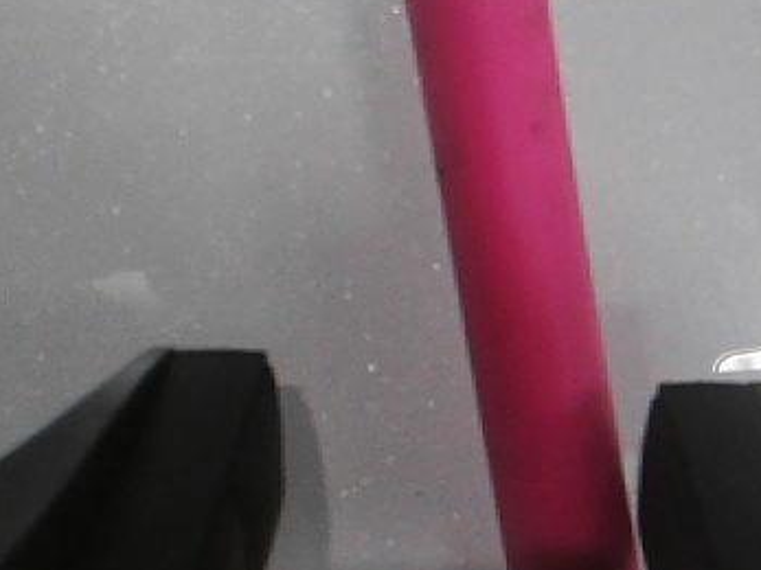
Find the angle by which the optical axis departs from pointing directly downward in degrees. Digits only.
9
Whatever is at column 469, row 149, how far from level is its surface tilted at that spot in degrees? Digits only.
39
